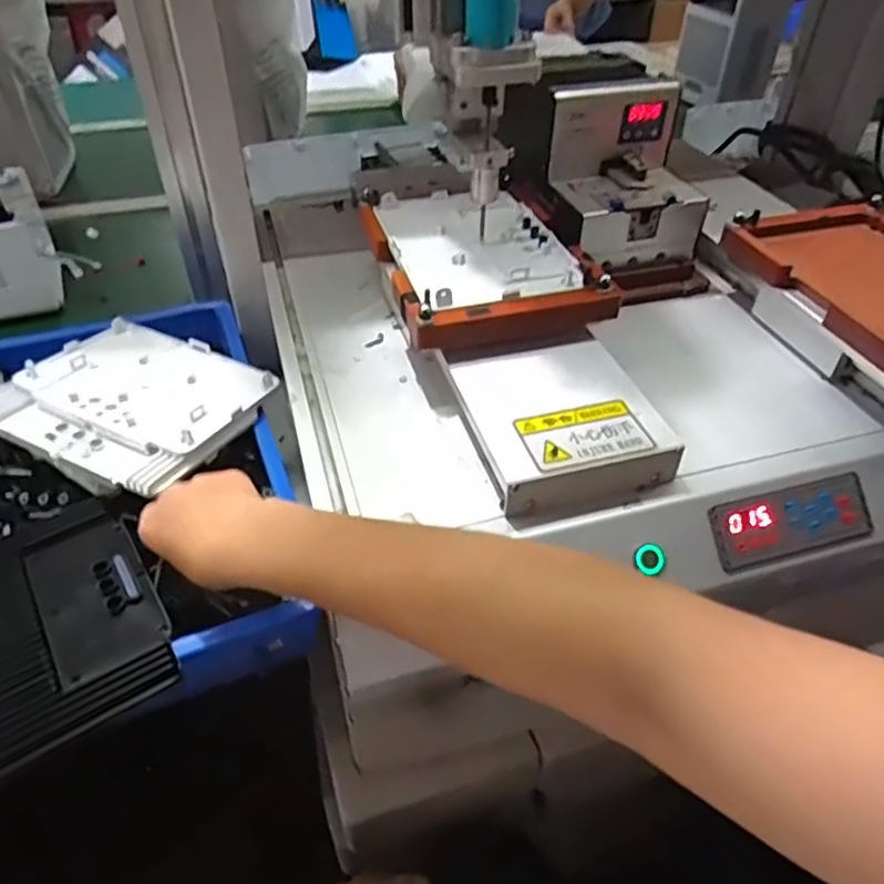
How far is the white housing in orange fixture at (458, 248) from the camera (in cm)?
55.7
